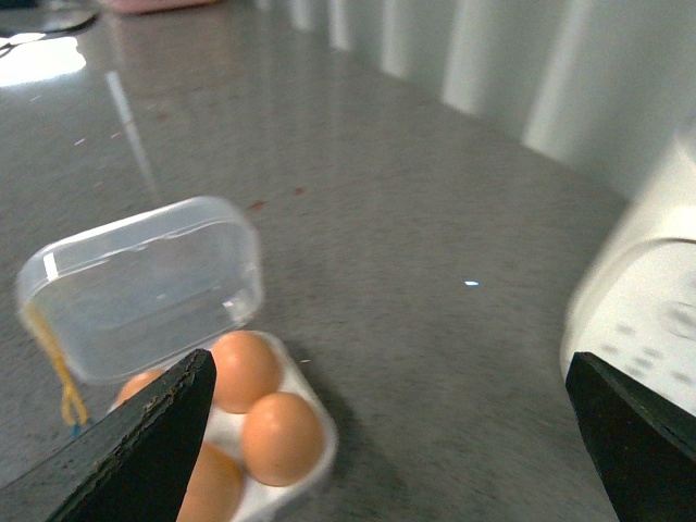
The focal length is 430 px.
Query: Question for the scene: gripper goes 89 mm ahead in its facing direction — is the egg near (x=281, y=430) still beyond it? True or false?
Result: False.
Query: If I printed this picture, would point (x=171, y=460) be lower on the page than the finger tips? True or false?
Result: True.
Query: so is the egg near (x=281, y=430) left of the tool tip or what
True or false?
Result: True.
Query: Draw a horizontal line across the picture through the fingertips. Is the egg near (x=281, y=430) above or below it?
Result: Below.
